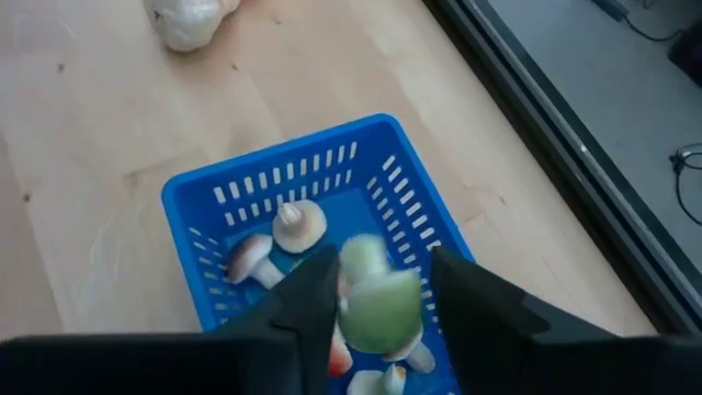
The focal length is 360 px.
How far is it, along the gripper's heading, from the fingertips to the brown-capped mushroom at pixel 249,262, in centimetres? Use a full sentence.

Along the gripper's pointing direction, the brown-capped mushroom at pixel 249,262 lies ahead of the fingertips by 5.3 centimetres.

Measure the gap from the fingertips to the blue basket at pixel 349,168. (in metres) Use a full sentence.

The gap from the gripper tips to the blue basket at pixel 349,168 is around 0.097 metres.

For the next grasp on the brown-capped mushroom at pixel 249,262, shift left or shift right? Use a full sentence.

The side of the gripper that the brown-capped mushroom at pixel 249,262 is on is the left.

